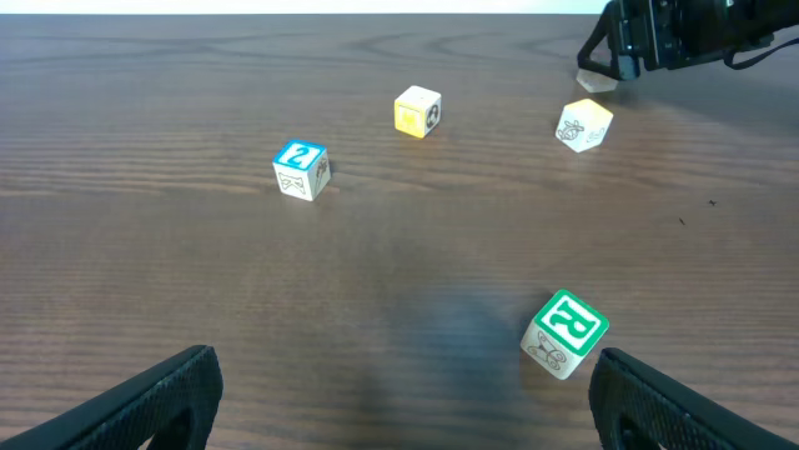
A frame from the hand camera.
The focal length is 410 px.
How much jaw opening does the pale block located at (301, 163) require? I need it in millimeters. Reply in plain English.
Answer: The pale block located at (301, 163) has a width of 43 millimeters.
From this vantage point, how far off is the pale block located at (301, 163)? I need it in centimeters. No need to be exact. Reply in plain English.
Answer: From the lens, the pale block located at (301, 163) is about 29 centimeters away.
